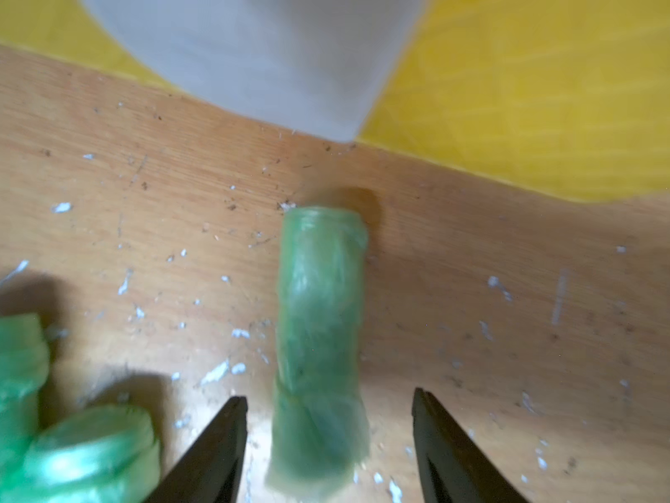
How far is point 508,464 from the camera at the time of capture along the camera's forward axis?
0.154 meters

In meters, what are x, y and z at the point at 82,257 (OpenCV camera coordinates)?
(-0.118, 0.003, 0.125)

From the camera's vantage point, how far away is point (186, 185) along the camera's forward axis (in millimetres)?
135

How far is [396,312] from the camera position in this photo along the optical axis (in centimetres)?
14.9

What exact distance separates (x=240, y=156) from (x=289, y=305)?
0.078 m

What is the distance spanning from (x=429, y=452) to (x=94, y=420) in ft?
0.407

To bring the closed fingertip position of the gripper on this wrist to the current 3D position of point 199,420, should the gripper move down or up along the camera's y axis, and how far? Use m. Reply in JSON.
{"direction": "down", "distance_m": 0.024}

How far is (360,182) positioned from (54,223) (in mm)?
147

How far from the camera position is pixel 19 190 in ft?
0.402

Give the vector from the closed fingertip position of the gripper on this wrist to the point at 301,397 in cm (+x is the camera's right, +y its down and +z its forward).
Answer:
(-0.9, 0.1, 1.1)

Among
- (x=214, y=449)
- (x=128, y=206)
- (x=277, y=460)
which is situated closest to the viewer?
(x=214, y=449)

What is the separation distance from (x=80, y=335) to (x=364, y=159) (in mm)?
158

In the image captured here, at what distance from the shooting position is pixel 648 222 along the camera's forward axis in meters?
0.181

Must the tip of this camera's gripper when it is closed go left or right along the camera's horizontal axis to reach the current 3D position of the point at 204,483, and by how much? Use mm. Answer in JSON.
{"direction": "left", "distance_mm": 31}

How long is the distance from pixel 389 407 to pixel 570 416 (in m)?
0.105

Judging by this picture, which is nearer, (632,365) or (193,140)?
(193,140)

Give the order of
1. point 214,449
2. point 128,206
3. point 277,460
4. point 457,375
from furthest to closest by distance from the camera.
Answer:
point 457,375, point 128,206, point 277,460, point 214,449

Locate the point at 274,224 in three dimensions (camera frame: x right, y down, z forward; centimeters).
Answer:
(-3.1, -1.3, 14.2)

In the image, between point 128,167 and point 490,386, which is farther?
point 490,386

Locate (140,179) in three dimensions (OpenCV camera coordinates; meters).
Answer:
(-0.095, -0.033, 0.132)

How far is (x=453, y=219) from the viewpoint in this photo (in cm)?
15.9

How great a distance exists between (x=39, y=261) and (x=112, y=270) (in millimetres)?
31

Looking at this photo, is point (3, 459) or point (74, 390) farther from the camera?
point (74, 390)

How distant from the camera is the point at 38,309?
121 mm

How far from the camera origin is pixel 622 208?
0.586 feet

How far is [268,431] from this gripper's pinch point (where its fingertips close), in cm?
5.7

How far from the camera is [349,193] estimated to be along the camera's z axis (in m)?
0.150
